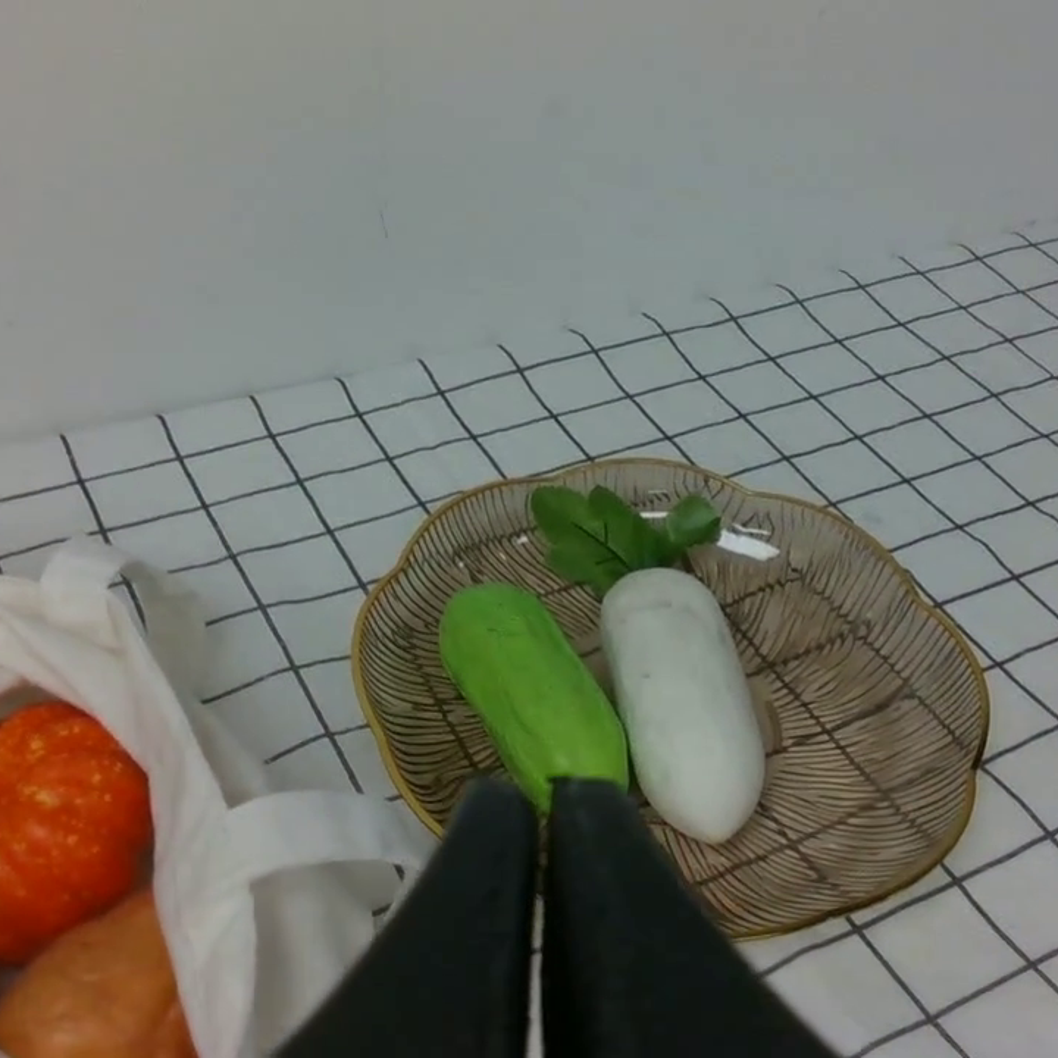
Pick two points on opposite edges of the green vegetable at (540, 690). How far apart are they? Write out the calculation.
True size ~ 4.3 cm
Opposite edges: (485, 725), (582, 664)
Size in the image = sqrt((582 - 485)**2 + (725 - 664)**2) = 115 px
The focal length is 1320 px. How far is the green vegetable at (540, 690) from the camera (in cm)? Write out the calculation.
Depth = focal length * true size / size in the image = 1320 * 4.3 / 115 = 49.4 cm
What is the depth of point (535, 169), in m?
0.67
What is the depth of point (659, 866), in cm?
9.7
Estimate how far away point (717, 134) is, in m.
0.70
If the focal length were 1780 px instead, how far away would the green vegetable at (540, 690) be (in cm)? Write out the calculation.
Depth = focal length * true size / size in the image = 1780 * 4.3 / 115 = 66.6 cm
